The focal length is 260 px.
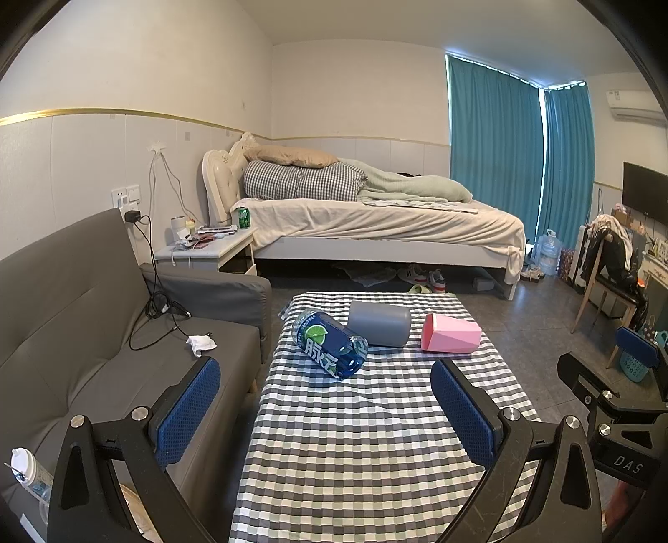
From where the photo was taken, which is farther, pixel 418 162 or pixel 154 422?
pixel 418 162

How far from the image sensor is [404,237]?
1.454 metres

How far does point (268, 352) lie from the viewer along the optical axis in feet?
2.964

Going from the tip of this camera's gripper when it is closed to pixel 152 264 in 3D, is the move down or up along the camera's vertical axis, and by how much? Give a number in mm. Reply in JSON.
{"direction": "up", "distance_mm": 124}

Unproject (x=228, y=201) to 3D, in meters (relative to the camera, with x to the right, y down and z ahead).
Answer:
(-0.623, -0.553, 1.529)

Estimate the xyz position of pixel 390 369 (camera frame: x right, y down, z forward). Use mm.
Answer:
(102, 128, 375)

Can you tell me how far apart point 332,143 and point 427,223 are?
176.2cm

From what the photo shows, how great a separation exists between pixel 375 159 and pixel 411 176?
0.485 m

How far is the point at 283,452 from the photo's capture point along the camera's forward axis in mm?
248

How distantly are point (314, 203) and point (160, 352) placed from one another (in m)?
1.182

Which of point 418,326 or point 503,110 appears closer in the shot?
point 418,326

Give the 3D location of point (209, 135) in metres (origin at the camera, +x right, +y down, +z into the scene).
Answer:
(-0.775, -1.012, 1.392)

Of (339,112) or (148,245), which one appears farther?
(339,112)

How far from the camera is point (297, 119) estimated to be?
2.462m

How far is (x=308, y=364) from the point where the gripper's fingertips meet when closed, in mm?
274

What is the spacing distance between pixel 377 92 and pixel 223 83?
175.1 cm

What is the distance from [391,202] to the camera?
62.07 inches

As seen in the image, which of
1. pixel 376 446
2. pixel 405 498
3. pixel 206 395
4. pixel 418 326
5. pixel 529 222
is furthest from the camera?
pixel 529 222

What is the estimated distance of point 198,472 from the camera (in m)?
0.378

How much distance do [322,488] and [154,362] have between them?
0.657 m

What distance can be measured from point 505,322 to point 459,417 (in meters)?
1.650

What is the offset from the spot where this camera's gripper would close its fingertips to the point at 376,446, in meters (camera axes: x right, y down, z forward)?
(0.060, 0.152, 0.124)

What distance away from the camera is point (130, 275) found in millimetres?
752

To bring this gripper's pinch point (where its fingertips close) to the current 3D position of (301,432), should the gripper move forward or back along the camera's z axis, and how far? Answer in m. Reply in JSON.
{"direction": "forward", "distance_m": 0.144}

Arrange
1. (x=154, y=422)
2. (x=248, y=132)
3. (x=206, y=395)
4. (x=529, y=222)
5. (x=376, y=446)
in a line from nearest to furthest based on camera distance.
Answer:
(x=154, y=422) < (x=206, y=395) < (x=376, y=446) < (x=248, y=132) < (x=529, y=222)

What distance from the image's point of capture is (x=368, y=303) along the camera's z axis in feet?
1.386

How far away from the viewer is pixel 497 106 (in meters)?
2.100
